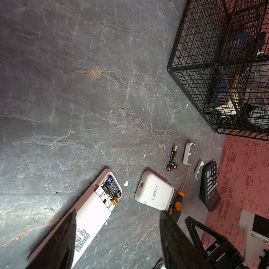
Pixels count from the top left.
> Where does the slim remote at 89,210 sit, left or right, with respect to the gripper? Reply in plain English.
Looks like left.
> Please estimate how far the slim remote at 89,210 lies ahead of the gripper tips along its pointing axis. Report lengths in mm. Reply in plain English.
Roughly 66 mm ahead of the tips.
